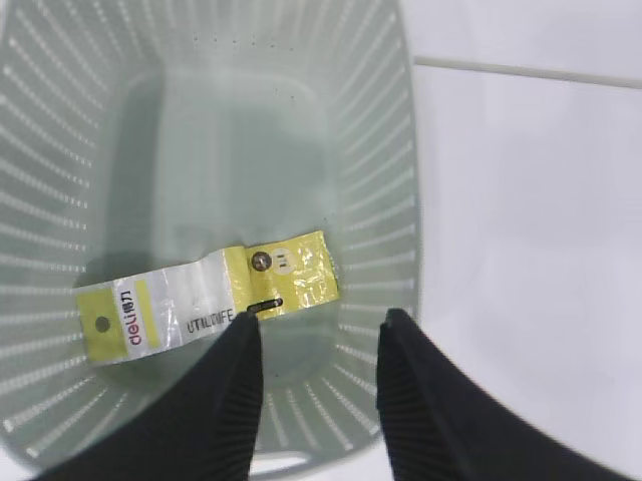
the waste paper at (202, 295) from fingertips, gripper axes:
55 millimeters to the left, 60 millimeters down, 107 millimeters forward
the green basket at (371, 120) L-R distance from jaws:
27 millimeters to the right
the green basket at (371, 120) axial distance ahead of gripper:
125 millimeters
